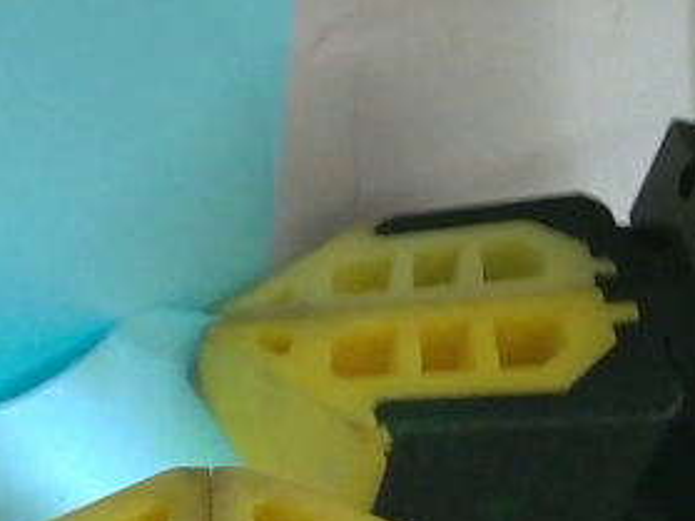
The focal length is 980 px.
Query: Tell me the distance between the surface at (x=352, y=100) and the surface at (x=153, y=93). Use mm. Leave out the unit.
Result: 54
Query: Tell me the distance between the surface at (x=6, y=213) and the surface at (x=302, y=479). Use mm. Leave out the unit.
Result: 60
Query: Tell me the distance between the surface at (x=482, y=213) and the surface at (x=571, y=360). Use mm. Leave out the unit.
Result: 39
Query: How far does the surface at (x=302, y=479) lie from the point of view of this shot in mm? Leave out the unit.
Result: 152
Query: What's the depth to the surface at (x=153, y=93) in mm? Leave out the unit.
Result: 147
Query: Where along the depth axis is the surface at (x=449, y=88), counting from the camera in mm? Leave out the unit.
Result: 221
